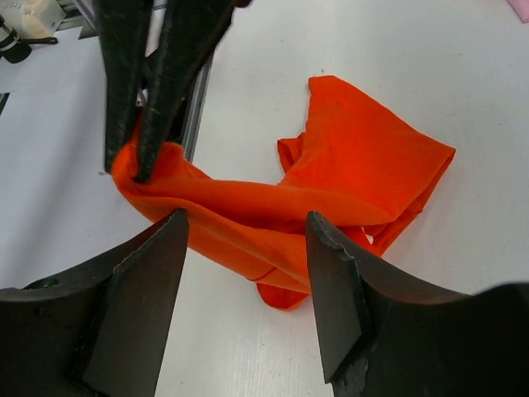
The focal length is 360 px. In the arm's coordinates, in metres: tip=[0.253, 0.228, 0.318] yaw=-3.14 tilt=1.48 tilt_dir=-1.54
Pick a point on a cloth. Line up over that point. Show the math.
Cloth: pixel (362, 169)
Spot straight below the gripper: (253, 234)
Gap right in the picture ≈ 0.076 m
Gap up in the picture ≈ 0.191 m
Picture right, in the arm's axes = (cos(yaw), sin(yaw)) = (cos(-3.14), sin(-3.14)) = (-1.000, -0.002)
Picture up, in the arm's axes = (-sin(yaw), cos(yaw)) = (0.002, -1.000)
Move = gap right * picture right + gap up * picture up = 0.076 * (-1.000, -0.002) + 0.191 * (0.002, -1.000) = (-0.076, -0.191) m
Goal = tip + move = (0.253, 0.228) + (-0.076, -0.191) = (0.177, 0.037) m
Length of the move = sqrt((-0.076)^2 + (-0.191)^2) = 0.206 m
Lined up already (within 0.02 m)? 0.206 >= 0.02, so no
